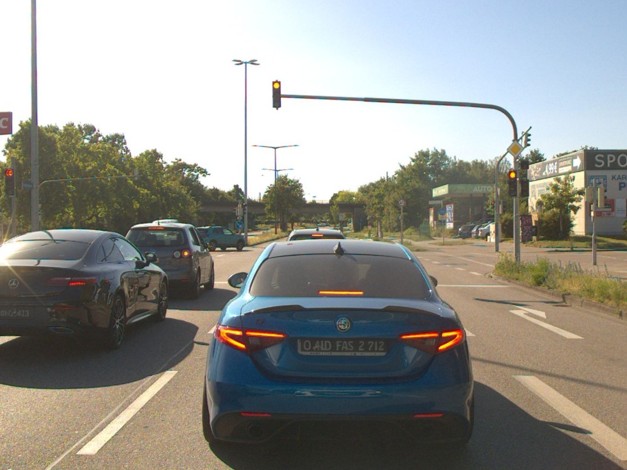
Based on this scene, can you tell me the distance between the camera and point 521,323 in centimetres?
1256

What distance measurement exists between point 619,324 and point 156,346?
7.74 meters

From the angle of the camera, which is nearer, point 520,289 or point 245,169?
point 520,289

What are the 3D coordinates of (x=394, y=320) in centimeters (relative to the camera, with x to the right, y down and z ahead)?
(50, 50, 460)

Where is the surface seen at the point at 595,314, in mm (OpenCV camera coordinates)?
(5327, 1436, 14103)

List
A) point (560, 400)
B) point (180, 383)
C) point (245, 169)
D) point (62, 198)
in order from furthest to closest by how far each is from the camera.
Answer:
1. point (62, 198)
2. point (245, 169)
3. point (180, 383)
4. point (560, 400)

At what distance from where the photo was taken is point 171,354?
916cm

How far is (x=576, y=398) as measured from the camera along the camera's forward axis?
23.1 feet

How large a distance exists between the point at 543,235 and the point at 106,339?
162ft

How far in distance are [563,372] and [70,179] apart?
6968cm

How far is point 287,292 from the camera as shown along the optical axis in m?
4.86

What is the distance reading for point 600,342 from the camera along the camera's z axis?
10516 millimetres

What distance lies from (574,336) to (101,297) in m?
6.81

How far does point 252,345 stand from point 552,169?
202 feet

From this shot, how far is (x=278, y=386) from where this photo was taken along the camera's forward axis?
438cm

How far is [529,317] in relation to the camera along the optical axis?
1344 centimetres

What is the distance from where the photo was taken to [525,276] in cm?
2118

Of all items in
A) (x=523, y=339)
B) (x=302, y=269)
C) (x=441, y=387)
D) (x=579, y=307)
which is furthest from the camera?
(x=579, y=307)

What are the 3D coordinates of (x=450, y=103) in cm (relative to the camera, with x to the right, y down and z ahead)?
(450, -411, 2456)

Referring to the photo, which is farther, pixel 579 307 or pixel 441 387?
pixel 579 307

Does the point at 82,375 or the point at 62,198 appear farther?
the point at 62,198

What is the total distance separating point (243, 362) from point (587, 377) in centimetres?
477

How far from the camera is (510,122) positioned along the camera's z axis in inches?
961
